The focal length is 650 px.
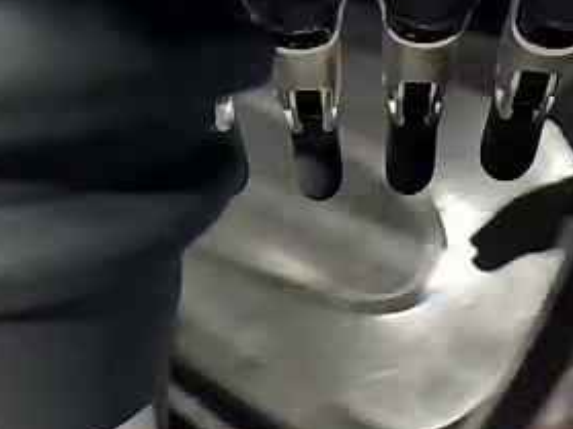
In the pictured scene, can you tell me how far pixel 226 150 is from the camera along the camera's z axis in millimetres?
71

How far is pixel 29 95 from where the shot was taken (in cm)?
5.1

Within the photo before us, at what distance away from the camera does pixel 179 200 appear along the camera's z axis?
0.065 meters

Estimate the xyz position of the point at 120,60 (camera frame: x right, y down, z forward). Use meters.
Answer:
(-0.012, -0.012, 0.055)

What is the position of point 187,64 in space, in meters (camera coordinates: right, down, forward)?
(-0.009, -0.013, 0.062)

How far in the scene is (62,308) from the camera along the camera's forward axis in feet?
0.209

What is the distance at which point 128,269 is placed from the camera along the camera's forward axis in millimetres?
65

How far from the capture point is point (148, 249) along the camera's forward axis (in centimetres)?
6.4

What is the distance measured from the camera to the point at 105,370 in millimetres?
73

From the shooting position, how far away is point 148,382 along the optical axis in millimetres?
78

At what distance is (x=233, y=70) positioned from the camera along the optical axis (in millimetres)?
68

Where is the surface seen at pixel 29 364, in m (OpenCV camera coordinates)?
(-0.026, 0.016, 0.070)
